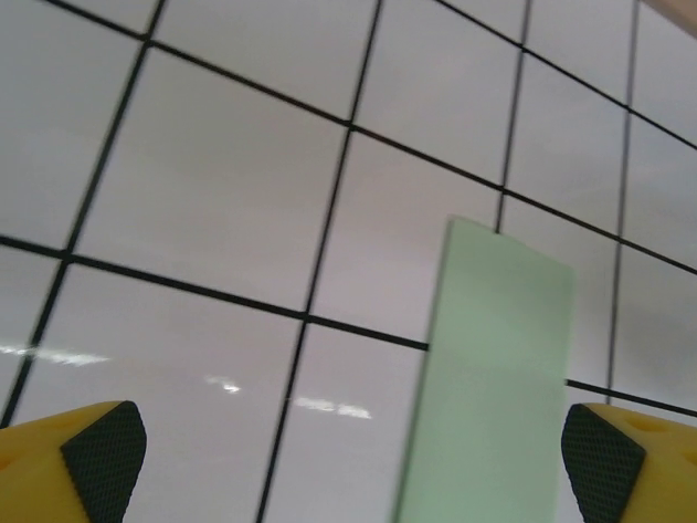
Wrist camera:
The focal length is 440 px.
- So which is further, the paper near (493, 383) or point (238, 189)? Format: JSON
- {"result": "paper near (493, 383)"}
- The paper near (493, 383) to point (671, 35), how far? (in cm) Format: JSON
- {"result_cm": 32.1}
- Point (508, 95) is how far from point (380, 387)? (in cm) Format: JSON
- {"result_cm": 19.2}
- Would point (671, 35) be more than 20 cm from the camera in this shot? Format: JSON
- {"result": true}
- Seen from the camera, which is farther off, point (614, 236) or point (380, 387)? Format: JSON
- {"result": "point (614, 236)"}
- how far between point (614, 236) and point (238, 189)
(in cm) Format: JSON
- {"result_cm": 24.5}
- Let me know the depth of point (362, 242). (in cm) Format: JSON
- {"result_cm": 21.7}
